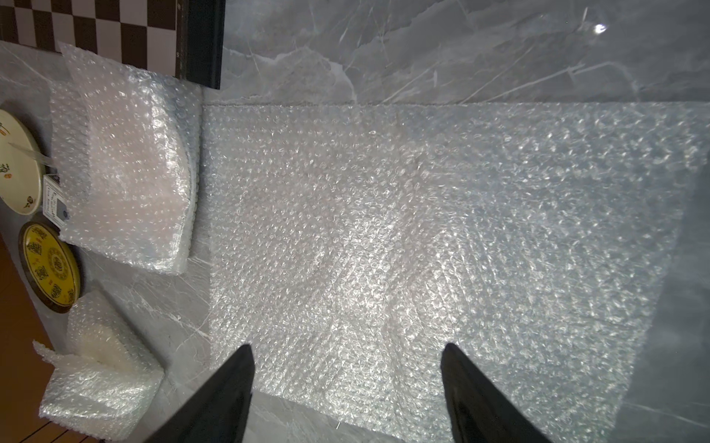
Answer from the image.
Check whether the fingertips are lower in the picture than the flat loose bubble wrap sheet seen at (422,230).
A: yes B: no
A
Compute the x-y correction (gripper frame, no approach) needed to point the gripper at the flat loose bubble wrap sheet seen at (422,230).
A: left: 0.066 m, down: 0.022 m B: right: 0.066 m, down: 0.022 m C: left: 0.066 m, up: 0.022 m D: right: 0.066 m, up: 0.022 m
B
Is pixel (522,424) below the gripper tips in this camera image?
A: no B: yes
B
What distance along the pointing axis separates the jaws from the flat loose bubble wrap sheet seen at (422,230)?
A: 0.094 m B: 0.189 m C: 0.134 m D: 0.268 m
C
